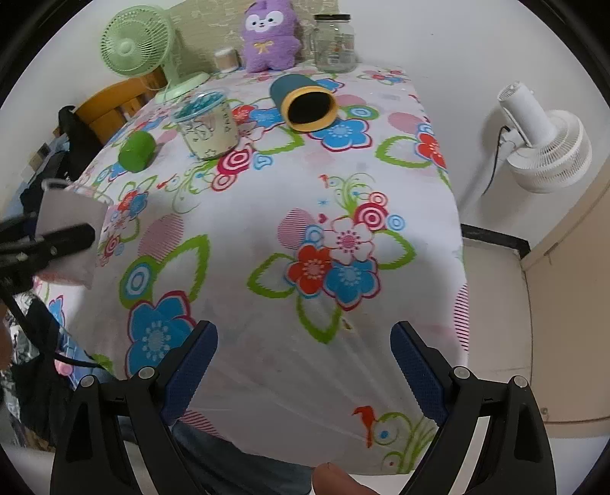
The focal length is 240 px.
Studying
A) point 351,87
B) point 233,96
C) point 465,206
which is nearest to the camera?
point 351,87

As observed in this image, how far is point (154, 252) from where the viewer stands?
198mm

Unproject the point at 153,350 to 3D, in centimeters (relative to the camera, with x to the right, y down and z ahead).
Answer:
(-12.3, 7.4, 15.3)

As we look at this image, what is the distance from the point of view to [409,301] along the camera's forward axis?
154mm

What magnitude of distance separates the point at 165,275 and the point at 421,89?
704 mm

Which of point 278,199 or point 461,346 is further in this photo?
point 278,199

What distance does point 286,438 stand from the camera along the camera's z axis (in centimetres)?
12.0

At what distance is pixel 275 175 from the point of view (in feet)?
0.737

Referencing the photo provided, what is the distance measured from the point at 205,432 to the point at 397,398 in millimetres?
135

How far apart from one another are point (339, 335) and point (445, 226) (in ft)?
0.433

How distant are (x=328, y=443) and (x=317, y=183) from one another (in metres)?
0.213

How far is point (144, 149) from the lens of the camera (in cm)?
25.8

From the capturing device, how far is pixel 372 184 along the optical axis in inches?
8.14

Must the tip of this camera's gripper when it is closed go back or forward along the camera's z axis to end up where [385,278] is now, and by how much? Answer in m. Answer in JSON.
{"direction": "forward", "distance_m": 0.035}

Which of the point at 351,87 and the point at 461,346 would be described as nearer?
the point at 461,346

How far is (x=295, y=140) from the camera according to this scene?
250 mm

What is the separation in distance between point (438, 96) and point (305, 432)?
75.1 cm

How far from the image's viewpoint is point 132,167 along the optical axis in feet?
0.869

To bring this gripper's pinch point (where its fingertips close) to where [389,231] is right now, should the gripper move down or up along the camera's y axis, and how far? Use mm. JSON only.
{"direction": "up", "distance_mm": 60}

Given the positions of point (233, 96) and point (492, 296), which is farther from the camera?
point (492, 296)

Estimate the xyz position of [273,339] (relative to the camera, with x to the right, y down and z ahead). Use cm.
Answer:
(-2.0, 5.4, 15.2)

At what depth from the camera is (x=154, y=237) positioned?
20.7 cm

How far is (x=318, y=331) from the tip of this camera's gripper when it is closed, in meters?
0.027

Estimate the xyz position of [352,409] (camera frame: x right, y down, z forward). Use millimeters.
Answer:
(31, 95, 126)

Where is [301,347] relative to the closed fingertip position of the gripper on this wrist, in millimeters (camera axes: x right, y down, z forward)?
(-3, 21, 19)

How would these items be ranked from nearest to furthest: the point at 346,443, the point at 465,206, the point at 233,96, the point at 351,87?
the point at 346,443 < the point at 351,87 < the point at 233,96 < the point at 465,206

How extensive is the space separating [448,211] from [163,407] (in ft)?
0.795
